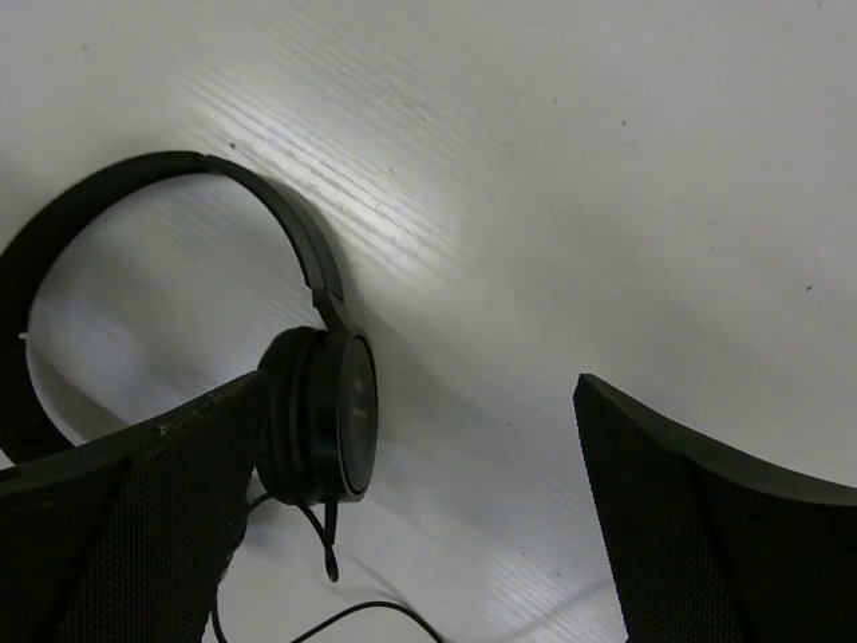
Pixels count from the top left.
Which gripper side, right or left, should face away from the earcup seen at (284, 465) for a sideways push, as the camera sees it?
Right.
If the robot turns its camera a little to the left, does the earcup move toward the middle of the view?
Yes.
